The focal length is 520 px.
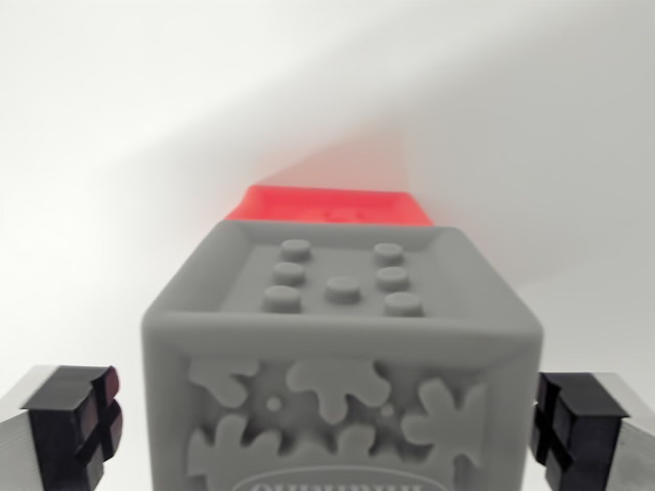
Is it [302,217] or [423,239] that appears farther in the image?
[302,217]

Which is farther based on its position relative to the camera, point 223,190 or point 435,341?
point 223,190

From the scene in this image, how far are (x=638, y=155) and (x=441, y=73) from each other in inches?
2.84

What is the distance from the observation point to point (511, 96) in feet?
0.55

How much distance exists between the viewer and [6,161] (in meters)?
0.17

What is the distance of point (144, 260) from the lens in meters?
0.18

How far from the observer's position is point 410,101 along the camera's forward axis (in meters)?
0.17

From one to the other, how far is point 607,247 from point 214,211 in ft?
0.45

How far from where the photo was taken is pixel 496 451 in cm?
7.8

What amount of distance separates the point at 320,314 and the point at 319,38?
0.11 meters

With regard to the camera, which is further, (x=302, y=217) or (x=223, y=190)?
(x=223, y=190)

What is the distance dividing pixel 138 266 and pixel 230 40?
0.08m

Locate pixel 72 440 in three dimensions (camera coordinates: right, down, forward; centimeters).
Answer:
(-4.5, 3.3, 9.0)

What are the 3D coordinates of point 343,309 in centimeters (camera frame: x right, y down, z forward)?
(0.1, 1.0, 8.3)

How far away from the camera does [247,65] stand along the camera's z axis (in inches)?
6.46

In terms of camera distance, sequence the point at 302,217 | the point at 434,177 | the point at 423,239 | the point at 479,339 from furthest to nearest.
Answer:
the point at 434,177 → the point at 302,217 → the point at 423,239 → the point at 479,339

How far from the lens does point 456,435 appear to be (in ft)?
0.25

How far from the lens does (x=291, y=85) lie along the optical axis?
0.17 metres

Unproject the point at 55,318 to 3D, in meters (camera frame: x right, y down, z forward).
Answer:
(-0.100, 0.026, 0.188)

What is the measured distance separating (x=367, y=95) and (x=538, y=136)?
58mm

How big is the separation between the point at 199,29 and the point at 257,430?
0.13m

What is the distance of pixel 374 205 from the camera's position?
0.17 m

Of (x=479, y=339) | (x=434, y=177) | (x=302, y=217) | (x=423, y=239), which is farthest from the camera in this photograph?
(x=434, y=177)
